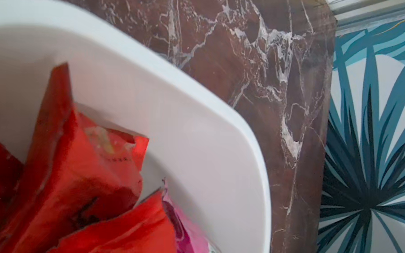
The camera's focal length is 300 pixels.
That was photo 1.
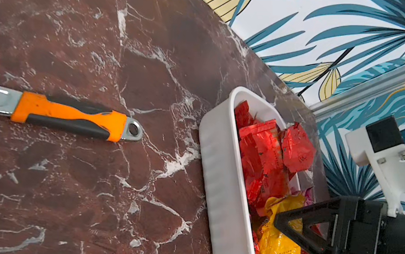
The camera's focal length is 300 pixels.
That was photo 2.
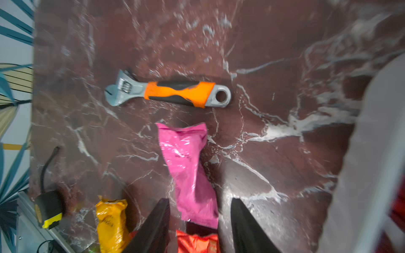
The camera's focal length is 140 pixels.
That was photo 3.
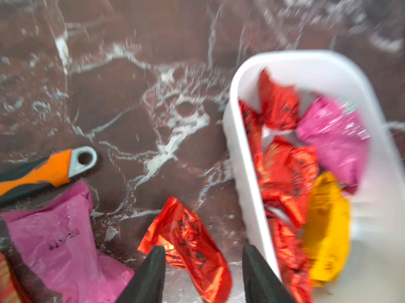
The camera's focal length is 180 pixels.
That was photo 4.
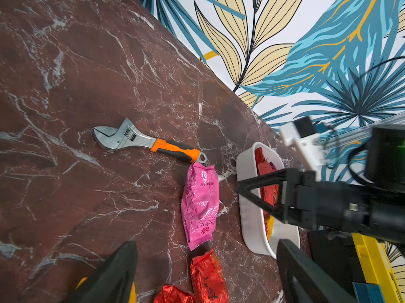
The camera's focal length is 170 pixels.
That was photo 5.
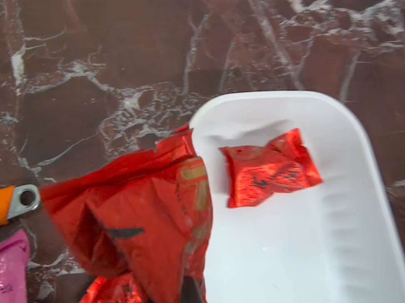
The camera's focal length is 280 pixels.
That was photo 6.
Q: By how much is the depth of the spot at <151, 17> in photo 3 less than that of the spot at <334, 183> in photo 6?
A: 100 millimeters.
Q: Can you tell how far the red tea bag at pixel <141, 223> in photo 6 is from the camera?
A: 80 millimeters.
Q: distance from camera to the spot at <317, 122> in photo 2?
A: 929 millimeters.
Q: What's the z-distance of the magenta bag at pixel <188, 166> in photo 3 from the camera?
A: 143 millimeters.
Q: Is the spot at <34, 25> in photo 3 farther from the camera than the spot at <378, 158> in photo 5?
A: Yes.
